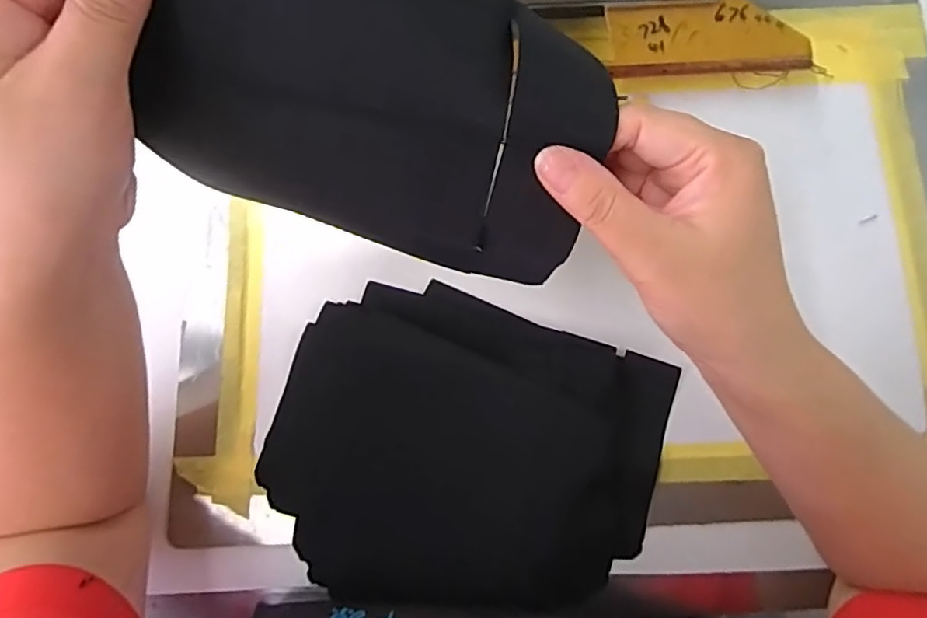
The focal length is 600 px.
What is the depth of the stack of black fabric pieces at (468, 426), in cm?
39.0
